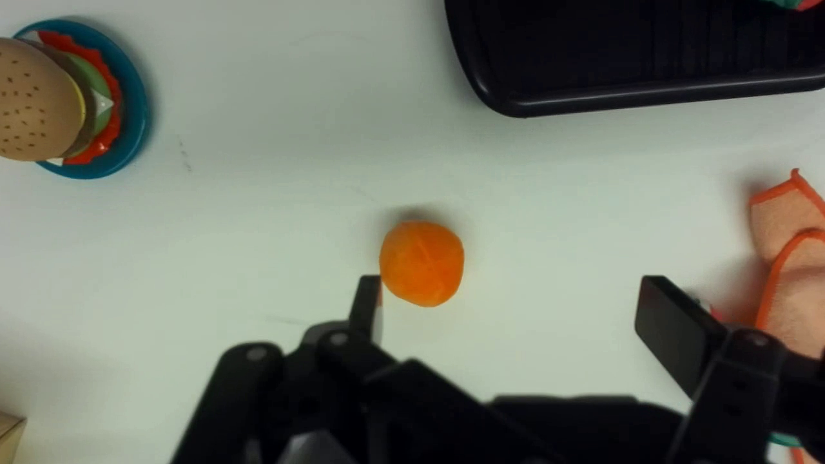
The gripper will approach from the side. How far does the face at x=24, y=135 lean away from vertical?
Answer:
59 deg.
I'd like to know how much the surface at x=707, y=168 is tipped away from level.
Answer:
0 deg.
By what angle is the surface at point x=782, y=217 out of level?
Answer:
31 deg.
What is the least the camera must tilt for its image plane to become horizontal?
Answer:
10 deg.
